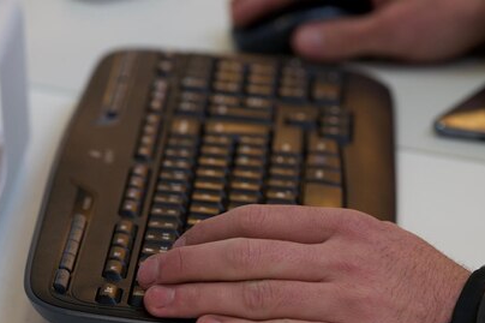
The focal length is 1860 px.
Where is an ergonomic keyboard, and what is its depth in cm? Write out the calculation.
Position in the image: (195, 172)
Opposite edges: (29, 258), (375, 82)
Size in the image = √((375 − 29)² + (258 − 82)²) = 388 px
Physical size ≈ 22.9 cm
Depth = focal length × physical size / size in the image = 1860 × 22.9 / 388 = 109.8 cm
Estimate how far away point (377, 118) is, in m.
1.182
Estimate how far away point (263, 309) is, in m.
0.963
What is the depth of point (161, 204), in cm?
103.9
